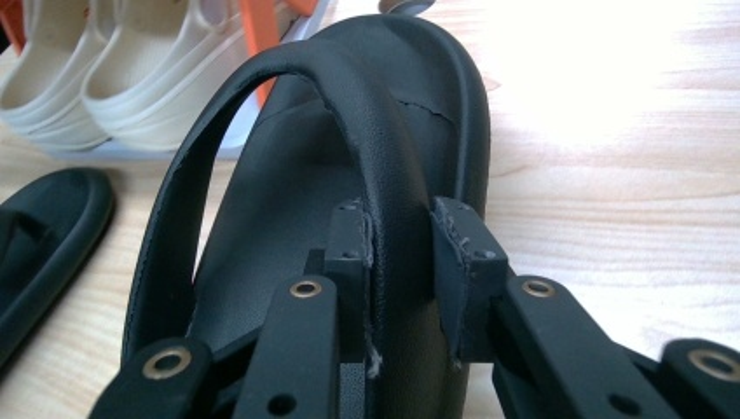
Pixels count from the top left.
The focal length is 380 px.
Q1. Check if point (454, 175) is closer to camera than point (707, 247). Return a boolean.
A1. true

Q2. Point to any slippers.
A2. (112, 72)

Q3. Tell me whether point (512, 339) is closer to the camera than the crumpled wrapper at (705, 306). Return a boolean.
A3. I can't see the crumpled wrapper here.

